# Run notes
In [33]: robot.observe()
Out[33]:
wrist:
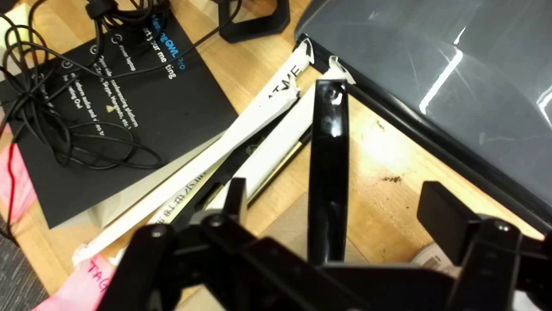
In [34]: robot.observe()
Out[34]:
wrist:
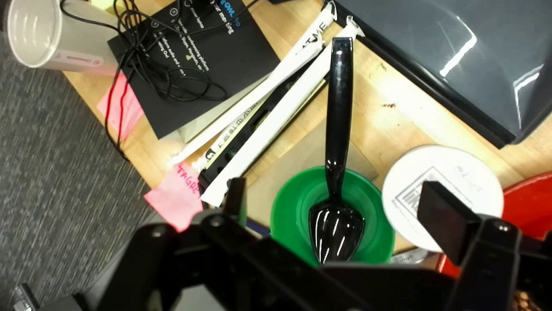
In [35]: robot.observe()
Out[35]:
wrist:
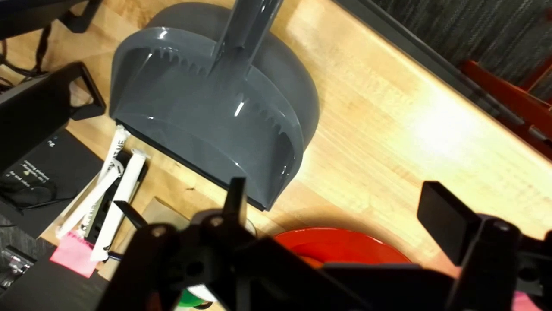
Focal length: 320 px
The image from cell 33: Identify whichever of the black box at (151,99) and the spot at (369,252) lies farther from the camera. The more distant is the black box at (151,99).
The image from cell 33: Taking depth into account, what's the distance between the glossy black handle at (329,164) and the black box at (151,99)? ~18.6cm
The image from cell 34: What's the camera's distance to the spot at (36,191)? 208.7cm from the camera.
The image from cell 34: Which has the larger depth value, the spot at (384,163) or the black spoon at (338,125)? I'd go with the spot at (384,163).
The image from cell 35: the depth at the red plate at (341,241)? About 40.7cm.
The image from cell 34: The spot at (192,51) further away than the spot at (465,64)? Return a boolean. True
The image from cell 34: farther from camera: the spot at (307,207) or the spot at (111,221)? The more distant is the spot at (111,221).
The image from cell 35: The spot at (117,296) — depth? About 7.9cm.
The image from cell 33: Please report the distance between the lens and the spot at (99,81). I'd estimate 28.4cm.
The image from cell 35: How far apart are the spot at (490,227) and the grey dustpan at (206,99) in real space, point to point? It's about 30.2cm.
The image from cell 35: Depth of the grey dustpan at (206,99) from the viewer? Estimated at 35.6cm.
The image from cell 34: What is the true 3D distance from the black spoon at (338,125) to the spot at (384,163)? I'd say 9.7cm.
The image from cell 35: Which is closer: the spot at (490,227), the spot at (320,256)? The spot at (490,227) is in front.
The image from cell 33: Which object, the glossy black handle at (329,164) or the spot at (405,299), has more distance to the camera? Probably the glossy black handle at (329,164).
